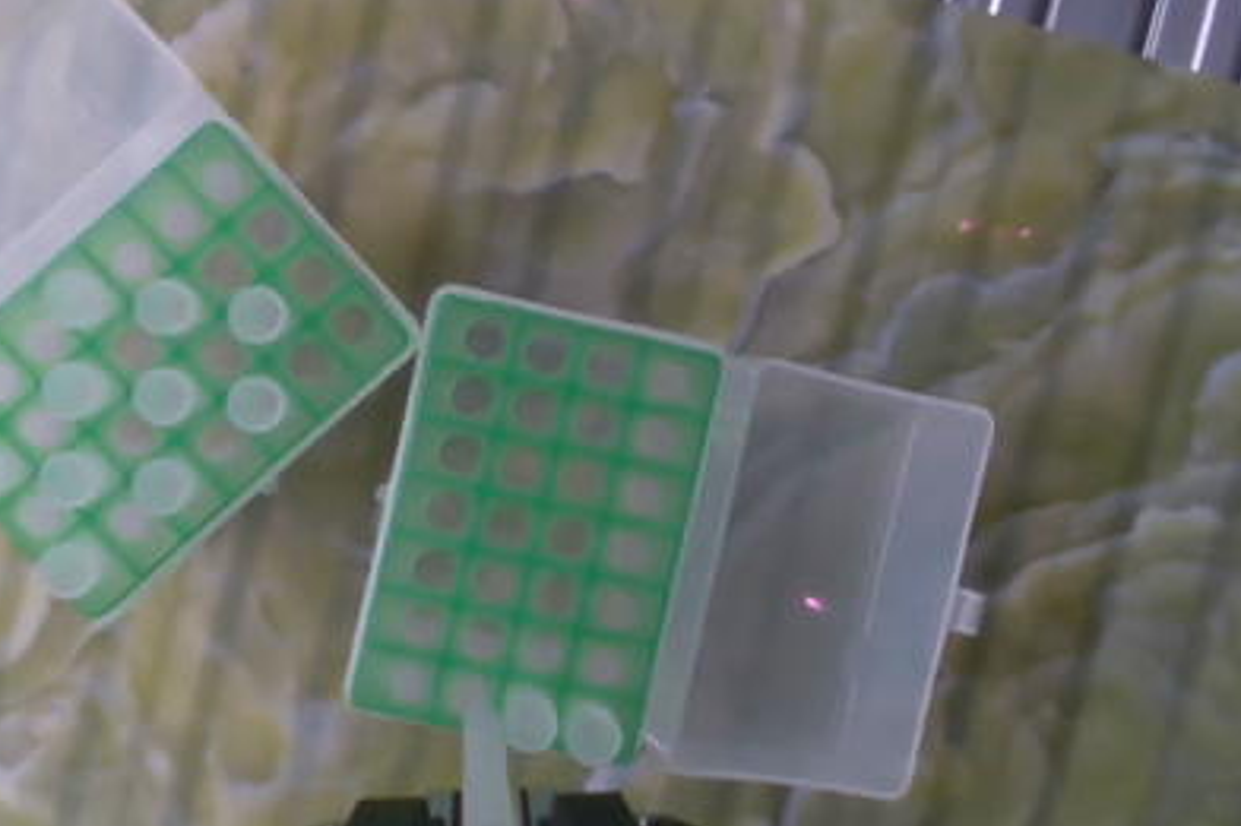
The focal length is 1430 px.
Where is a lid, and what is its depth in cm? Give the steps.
Pixel: (818, 606)
Endpoints: (783, 780), (873, 388)
Span in the image = sqrt((873 - 783)^2 + (780 - 388)^2) = 402 px
True span: about 14.0 cm
Distance from the camera = focal length * true span / span in the image = 1430 * 14.0 / 402 = 49.8 cm
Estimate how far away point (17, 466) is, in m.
0.394
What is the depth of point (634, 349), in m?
0.405
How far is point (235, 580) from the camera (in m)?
0.539
